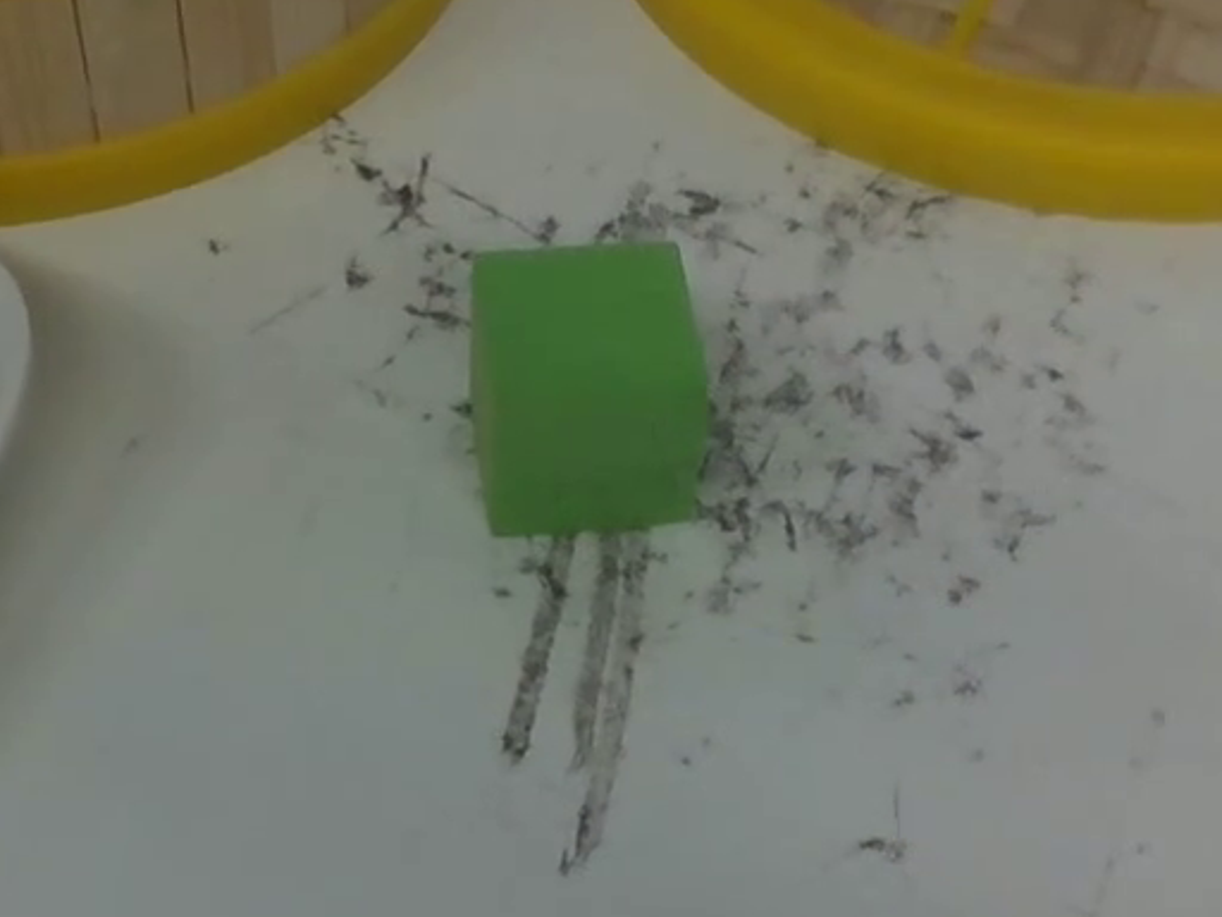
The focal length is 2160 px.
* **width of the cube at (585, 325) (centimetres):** 4
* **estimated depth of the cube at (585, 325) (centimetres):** 35
